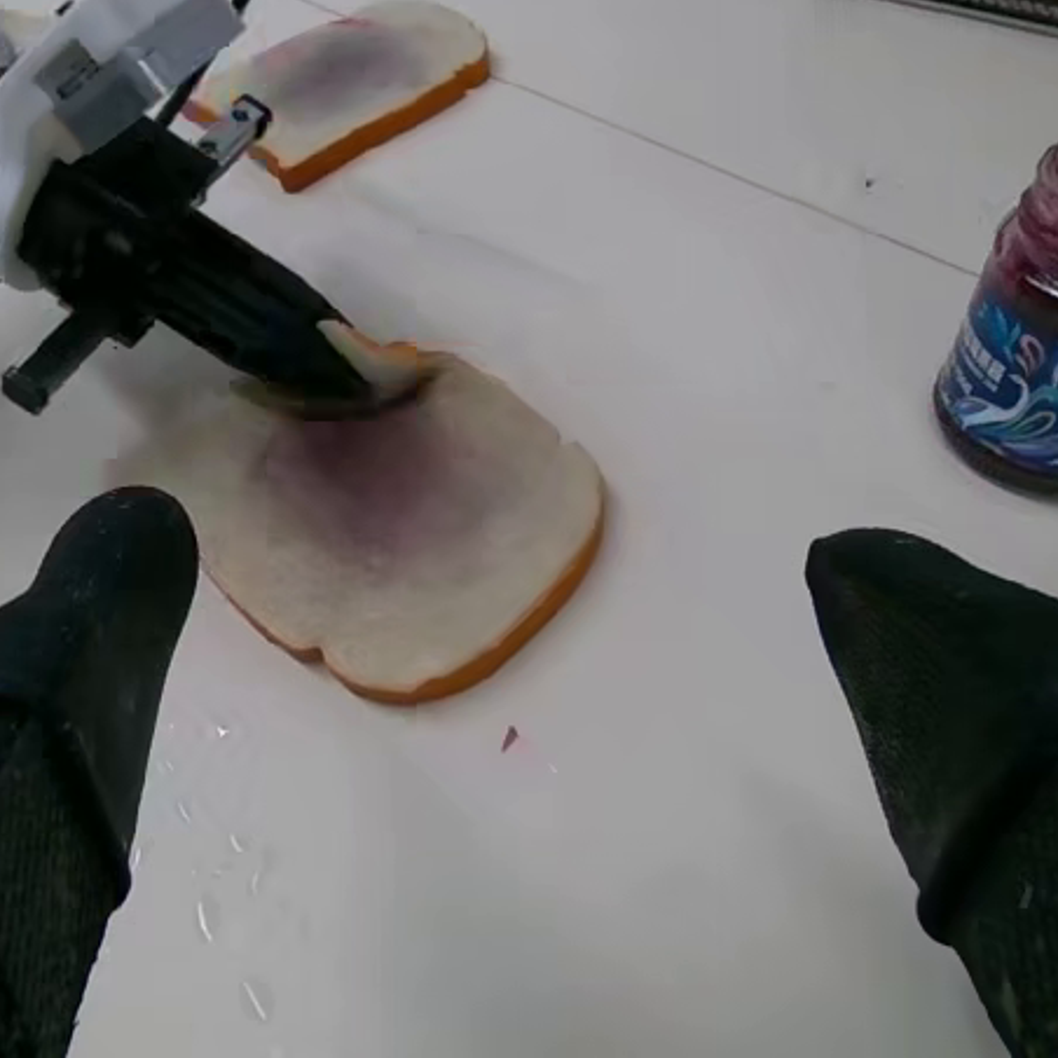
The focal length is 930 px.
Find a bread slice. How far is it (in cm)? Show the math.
Pixel: (403, 544)
Edges: (260, 630), (504, 387)
Size in pixels = sqrt((504 - 260)^2 + (630 - 387)^2) = 344 px
Physical size ≈ 10.2 cm
Depth = focal length * physical size / size in pixels = 930 * 10.2 / 344 = 27.6 cm
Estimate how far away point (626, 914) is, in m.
0.198
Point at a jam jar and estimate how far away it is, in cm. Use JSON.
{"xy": [1049, 396], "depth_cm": 22.3}
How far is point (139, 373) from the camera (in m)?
0.333
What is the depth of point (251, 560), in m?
0.264
